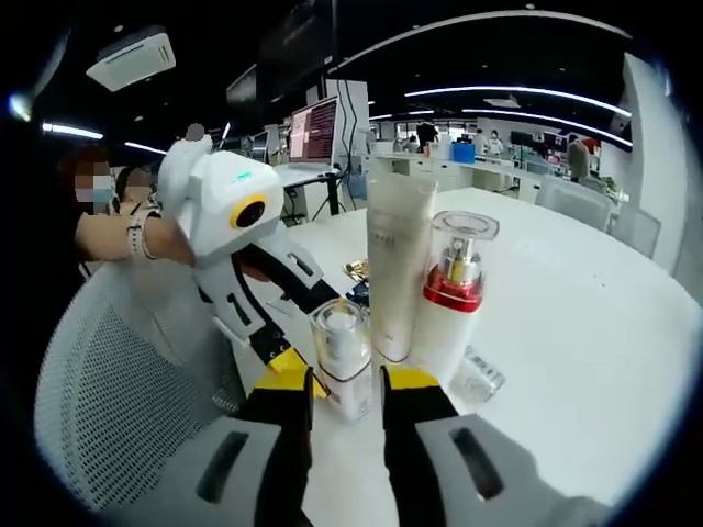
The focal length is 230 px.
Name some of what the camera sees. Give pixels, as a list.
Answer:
- small clear-capped bottle (342, 372)
- white table (570, 328)

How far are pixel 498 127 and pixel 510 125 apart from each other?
0.34 m

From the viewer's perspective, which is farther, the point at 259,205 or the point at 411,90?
the point at 411,90

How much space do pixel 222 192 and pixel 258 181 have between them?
23 millimetres

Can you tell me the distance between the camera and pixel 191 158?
0.343ft

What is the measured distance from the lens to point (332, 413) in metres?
0.18

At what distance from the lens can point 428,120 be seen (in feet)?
15.94

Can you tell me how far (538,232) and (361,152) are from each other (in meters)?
3.63

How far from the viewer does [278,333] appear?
0.487ft

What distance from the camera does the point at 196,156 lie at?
108 mm

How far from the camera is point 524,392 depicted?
156 mm

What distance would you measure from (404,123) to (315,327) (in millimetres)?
6237

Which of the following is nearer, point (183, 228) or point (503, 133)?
point (183, 228)

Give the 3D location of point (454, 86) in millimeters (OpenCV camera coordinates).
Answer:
(2274, -3849, 3545)

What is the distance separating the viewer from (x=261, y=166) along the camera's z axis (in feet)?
0.42

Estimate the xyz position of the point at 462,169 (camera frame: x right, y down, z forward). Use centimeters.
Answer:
(134.7, -111.0, 235.5)

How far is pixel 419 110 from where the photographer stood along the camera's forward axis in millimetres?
4767

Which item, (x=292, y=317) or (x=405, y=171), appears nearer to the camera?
(x=292, y=317)
